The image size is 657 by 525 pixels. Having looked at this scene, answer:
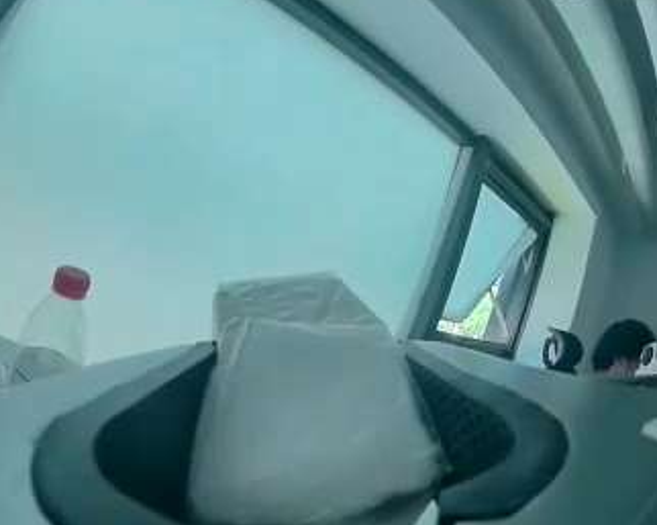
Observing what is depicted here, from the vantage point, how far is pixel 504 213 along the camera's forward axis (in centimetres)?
161.4

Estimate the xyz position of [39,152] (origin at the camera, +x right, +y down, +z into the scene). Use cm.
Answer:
(-69.3, -23.1, 53.0)

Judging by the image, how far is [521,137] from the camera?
3.465 feet

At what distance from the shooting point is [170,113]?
0.67m

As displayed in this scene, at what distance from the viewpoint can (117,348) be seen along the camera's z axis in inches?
29.10

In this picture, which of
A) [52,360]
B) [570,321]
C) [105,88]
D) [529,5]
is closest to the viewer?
[52,360]

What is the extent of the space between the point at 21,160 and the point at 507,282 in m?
2.27

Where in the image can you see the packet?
(315, 415)

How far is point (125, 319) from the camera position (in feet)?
2.41

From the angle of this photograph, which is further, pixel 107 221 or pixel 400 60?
pixel 400 60

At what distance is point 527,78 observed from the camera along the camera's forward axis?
0.88 meters

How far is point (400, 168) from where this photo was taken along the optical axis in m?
1.10

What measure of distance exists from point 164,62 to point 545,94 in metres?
1.37

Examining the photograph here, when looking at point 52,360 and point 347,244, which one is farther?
point 347,244

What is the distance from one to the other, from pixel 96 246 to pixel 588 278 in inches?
89.07

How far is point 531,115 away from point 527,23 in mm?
318

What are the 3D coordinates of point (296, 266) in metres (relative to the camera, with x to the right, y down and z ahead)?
(-0.098, 0.014, 0.964)

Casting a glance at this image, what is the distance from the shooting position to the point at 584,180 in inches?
51.08
